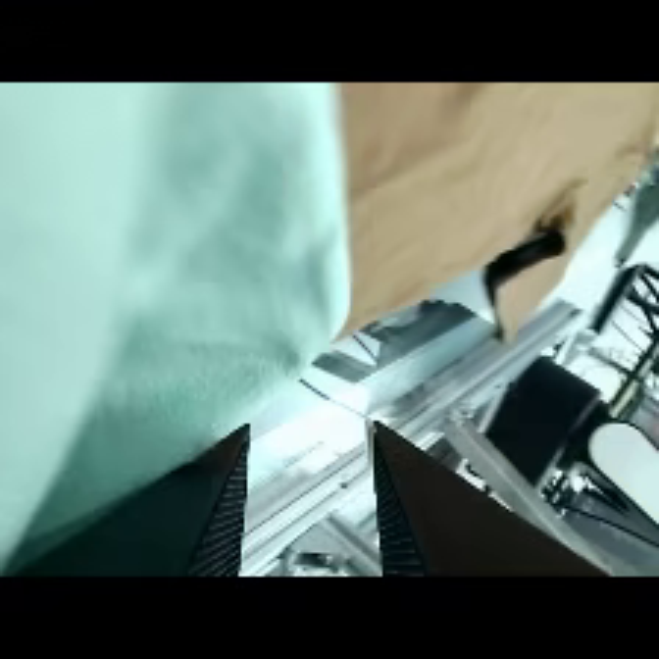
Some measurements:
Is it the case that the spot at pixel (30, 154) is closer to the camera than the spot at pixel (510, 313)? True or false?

true

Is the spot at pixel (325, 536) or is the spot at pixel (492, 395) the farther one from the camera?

Probably the spot at pixel (492, 395).

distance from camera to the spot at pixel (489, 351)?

Somewhere near 0.641 m.

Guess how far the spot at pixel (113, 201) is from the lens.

Its depth is about 0.199 m.

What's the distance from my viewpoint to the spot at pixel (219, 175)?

About 0.228 m from the camera.

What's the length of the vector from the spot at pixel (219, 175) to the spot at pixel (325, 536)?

approx 0.278 m

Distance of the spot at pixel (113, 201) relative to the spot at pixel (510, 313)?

That's roughly 0.447 m.

